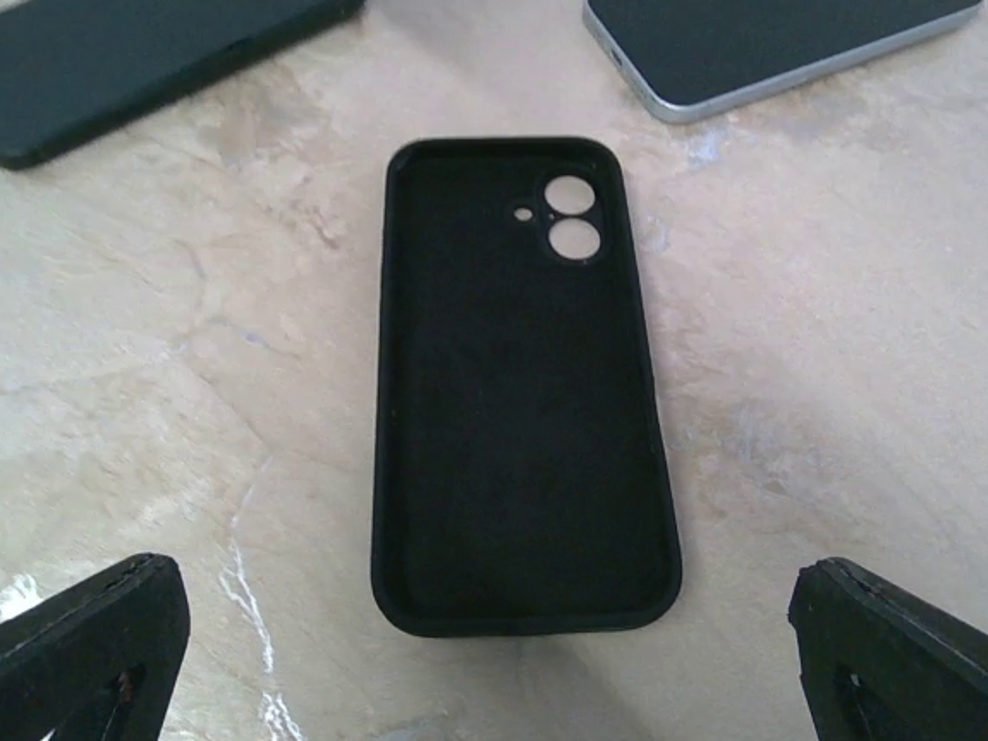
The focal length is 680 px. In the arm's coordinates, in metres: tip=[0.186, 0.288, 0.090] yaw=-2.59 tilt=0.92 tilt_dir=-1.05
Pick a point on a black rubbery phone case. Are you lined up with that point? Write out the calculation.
Black rubbery phone case: at (523, 521)
Going straight down, the gripper lands at: (475, 640)
Offset right in the picture: about 0.013 m
Offset up in the picture: about 0.030 m
Picture right, in the arm's axes = (cos(yaw), sin(yaw)) = (cos(-2.59), sin(-2.59)) = (-0.852, -0.524)
Picture up, in the arm's axes = (-sin(yaw), cos(yaw)) = (0.524, -0.852)
Move = offset right * picture right + offset up * picture up = 0.013 * (-0.852, -0.524) + 0.030 * (0.524, -0.852) = (0.005, -0.032) m
Goal = tip + move = (0.186, 0.288) + (0.005, -0.032) = (0.191, 0.256) m
Length of the move = sqrt(0.005^2 + (-0.032)^2) = 0.032 m
Lined up (within 0.02 m)? 0.032 >= 0.02, so no
